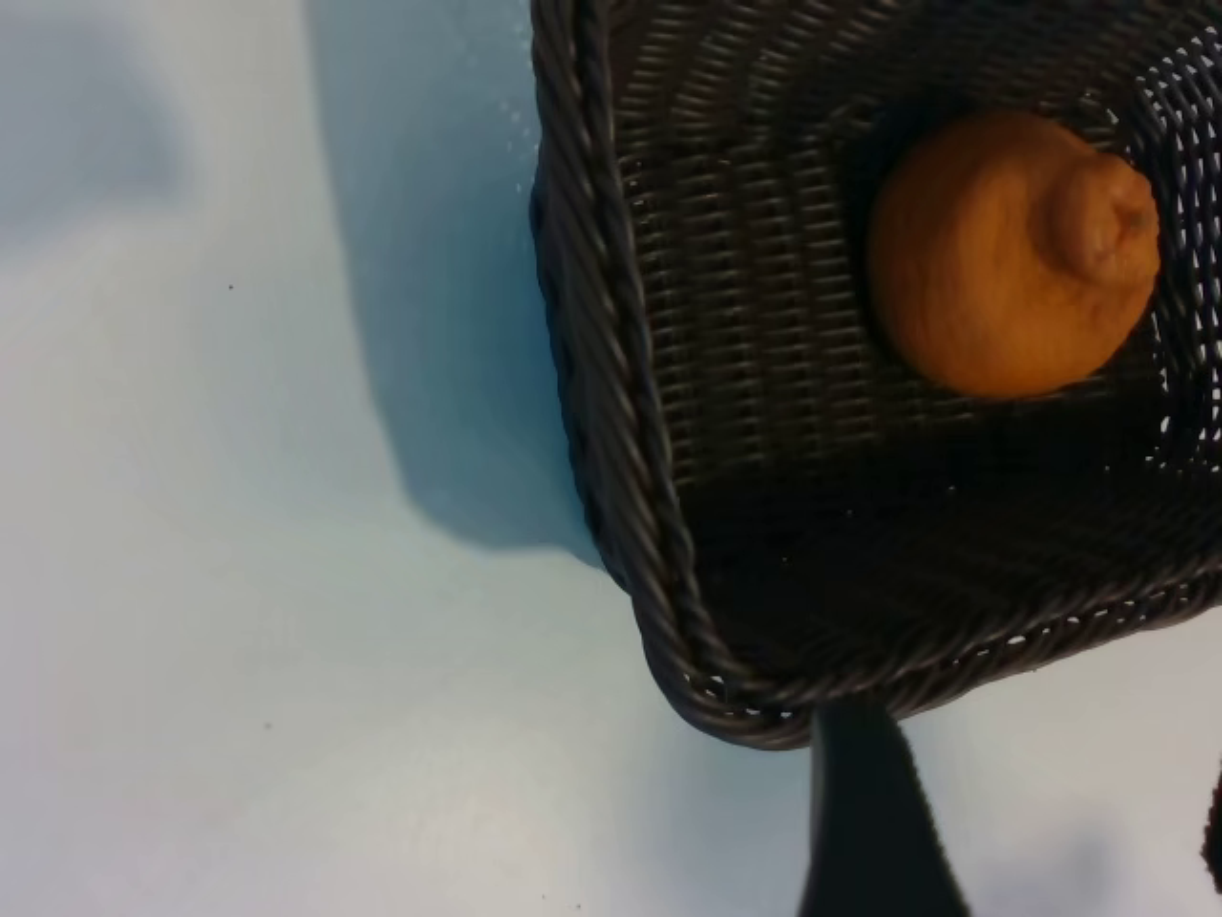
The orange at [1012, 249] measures 57 mm across.
